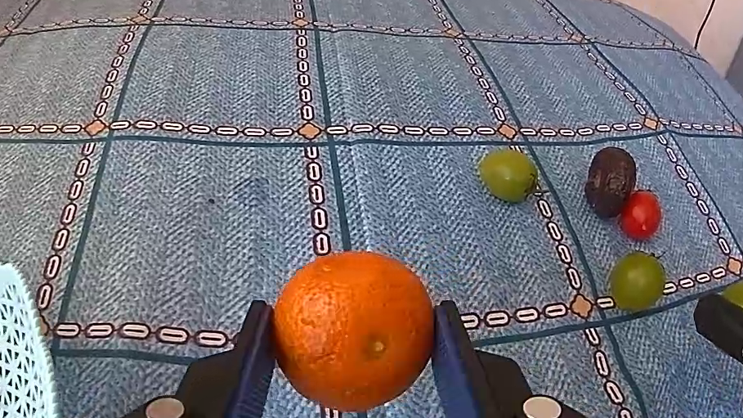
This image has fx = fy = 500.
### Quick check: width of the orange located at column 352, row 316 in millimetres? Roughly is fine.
around 37 mm

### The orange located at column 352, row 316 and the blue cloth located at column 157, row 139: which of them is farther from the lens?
the blue cloth

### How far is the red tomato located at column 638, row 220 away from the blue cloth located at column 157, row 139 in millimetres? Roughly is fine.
around 276 mm

